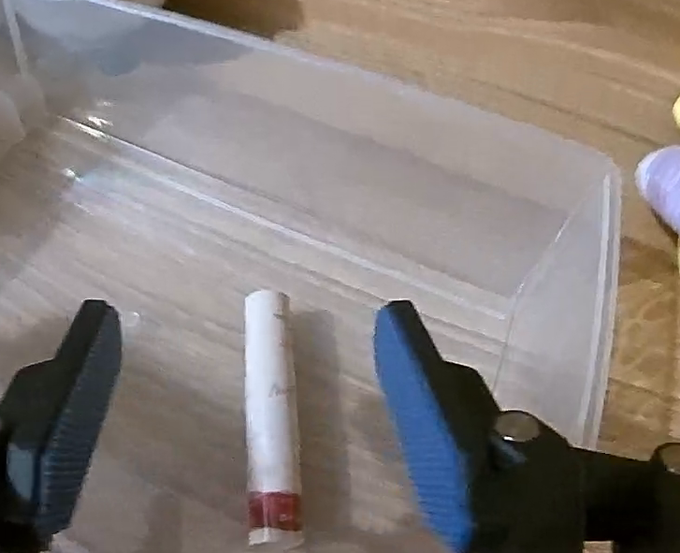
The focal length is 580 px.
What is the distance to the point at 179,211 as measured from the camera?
0.23 meters

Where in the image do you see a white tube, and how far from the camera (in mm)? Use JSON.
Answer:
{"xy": [271, 417], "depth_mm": 168}

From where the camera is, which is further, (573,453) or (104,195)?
(104,195)

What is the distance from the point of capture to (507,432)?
82mm

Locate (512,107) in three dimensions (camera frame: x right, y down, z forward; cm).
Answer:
(10.0, -9.2, 30.9)

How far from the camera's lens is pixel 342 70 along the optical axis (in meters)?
0.17

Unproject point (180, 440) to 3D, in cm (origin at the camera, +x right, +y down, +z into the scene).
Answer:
(-4.9, 5.4, 17.6)

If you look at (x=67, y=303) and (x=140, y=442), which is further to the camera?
(x=67, y=303)

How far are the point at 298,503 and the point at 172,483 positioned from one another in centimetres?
4.0

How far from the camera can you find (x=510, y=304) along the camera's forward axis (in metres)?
0.22

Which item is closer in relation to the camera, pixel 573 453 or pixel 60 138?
pixel 573 453

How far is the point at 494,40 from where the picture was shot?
28.4 cm

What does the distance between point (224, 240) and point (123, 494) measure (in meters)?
0.10

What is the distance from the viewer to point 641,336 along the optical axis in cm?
22.3

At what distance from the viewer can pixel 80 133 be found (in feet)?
0.80

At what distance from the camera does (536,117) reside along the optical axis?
308 mm

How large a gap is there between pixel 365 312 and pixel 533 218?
0.07 m

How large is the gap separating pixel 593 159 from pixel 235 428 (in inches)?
5.53
